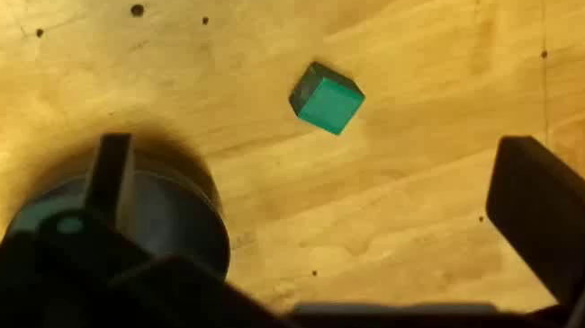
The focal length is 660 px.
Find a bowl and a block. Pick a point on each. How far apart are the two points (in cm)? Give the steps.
Bowl: at (179, 221), depth ≈ 50.4 cm
Block: at (328, 104), depth ≈ 50.7 cm
Difference in the image plane ≈ 14.5 cm
Depth difference = 50.7 − 50.4 = 0.3 cm
Total distance = √(difference in the image plane² + depth difference²) = √(14.5² + 0.3²) = 14.5 cm
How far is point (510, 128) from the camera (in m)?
0.57
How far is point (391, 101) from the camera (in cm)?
54.6
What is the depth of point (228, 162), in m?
0.56
